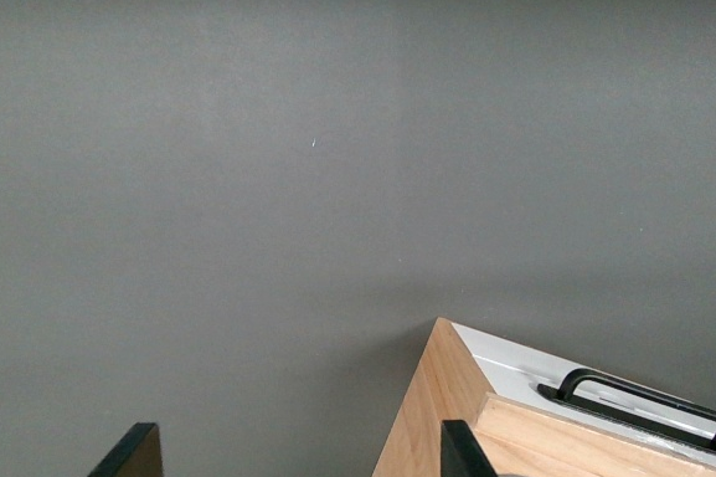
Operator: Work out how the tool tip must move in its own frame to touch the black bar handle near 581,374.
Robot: 233 millimetres to the right, 54 millimetres down and 261 millimetres forward
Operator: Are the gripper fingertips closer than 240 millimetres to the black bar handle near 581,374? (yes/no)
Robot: no
